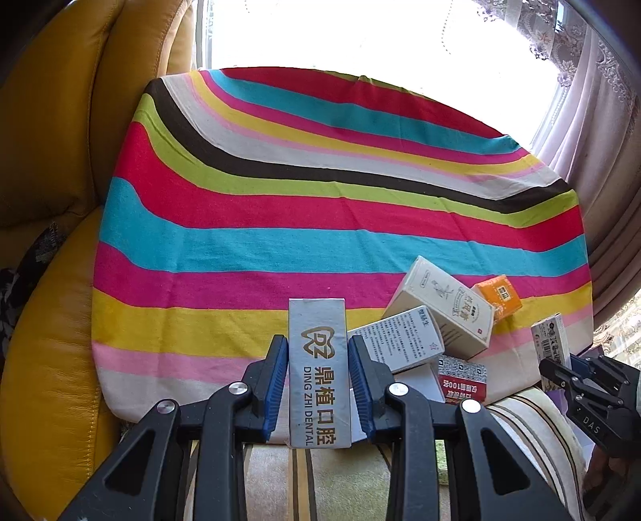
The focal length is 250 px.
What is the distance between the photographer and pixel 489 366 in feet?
0.684

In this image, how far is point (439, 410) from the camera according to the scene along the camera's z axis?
6.9 cm

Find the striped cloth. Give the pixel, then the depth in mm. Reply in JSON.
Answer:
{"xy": [280, 224], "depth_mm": 286}

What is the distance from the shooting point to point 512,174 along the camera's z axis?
44.2 centimetres

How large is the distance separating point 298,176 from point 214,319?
248 millimetres

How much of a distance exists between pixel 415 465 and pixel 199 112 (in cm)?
44.2

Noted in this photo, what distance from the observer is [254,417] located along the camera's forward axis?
69 mm

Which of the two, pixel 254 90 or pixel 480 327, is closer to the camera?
pixel 480 327

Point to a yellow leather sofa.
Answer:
(52, 160)

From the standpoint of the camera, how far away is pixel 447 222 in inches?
13.56

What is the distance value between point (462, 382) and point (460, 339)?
3.8cm

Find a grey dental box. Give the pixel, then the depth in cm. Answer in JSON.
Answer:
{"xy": [318, 368], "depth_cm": 11.1}

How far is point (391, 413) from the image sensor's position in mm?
69

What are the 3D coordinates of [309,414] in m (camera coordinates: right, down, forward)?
(-0.003, 0.064, 0.102)

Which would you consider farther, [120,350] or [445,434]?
[120,350]

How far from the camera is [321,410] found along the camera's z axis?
0.103 metres

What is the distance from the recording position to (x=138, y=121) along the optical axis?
0.173 metres

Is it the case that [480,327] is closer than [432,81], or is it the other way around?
[480,327]

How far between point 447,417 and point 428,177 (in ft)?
1.581

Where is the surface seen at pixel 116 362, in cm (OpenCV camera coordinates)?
(-18.0, 7.7, 15.8)
